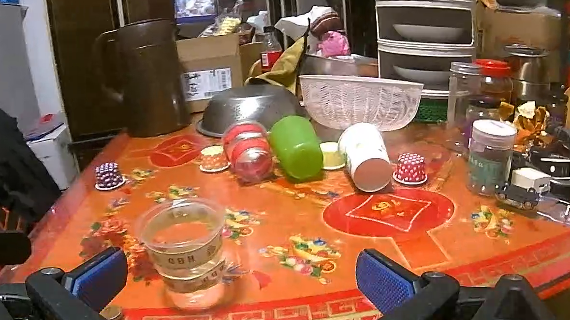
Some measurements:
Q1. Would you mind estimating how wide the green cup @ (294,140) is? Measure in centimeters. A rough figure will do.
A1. roughly 6 cm

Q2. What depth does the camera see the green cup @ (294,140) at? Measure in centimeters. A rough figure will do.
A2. roughly 48 cm

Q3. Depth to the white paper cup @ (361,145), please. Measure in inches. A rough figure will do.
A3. roughly 17 in

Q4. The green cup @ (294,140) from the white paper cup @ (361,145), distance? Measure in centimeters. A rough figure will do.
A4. roughly 9 cm

